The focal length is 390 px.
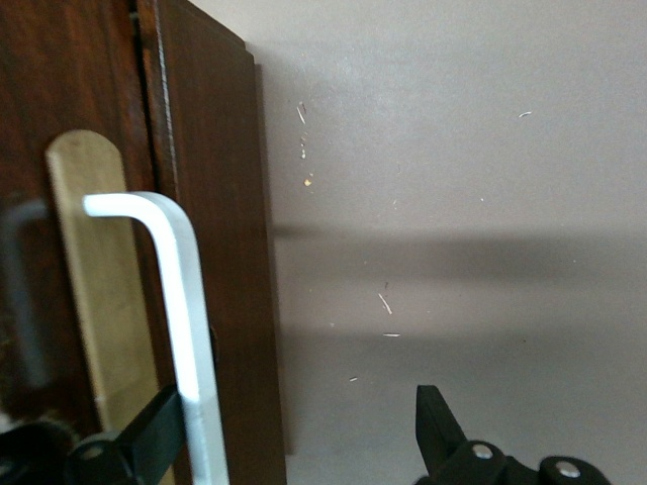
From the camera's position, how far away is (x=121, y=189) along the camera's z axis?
14.3 centimetres

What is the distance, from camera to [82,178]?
0.413 feet

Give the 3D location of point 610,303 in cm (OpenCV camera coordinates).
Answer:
(17.9, 3.6, 24.5)

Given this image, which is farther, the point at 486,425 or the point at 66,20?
the point at 486,425

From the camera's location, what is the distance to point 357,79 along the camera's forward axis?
0.819ft

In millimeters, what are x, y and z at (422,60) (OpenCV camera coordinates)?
(59, -115, 239)

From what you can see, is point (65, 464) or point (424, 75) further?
point (424, 75)

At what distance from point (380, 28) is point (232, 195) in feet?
0.455

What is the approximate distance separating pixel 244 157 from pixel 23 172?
136mm

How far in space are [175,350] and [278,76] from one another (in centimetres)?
19.7

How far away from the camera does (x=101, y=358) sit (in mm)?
131

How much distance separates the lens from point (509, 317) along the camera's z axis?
260 millimetres

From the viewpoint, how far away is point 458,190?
0.822 feet

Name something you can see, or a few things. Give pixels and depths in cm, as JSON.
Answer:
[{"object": "handle", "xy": [187, 323], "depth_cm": 12.9}]

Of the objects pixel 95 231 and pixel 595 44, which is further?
pixel 595 44

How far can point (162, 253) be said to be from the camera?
0.408ft

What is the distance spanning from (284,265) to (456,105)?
0.515 feet

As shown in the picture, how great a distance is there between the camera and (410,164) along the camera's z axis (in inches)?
9.99
